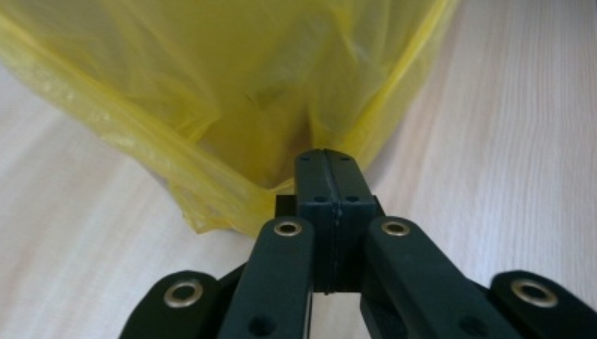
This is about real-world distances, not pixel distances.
[request] Judging from the image, how far is the spot at 21,266 from the spot at 461,204?
[reply] 221 mm.
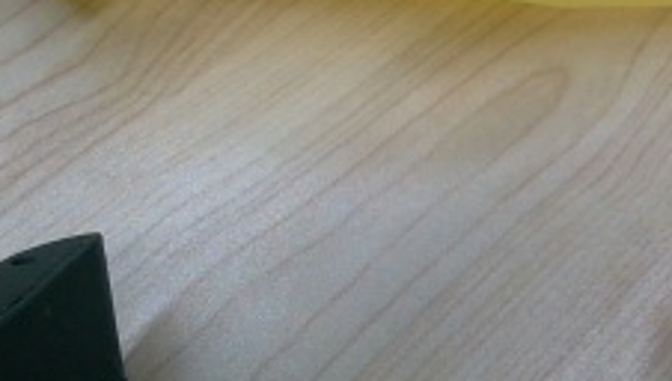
[request] Judging from the image, how far is the spot at 52,224 from the spot at 307,305?
[reply] 46 mm.
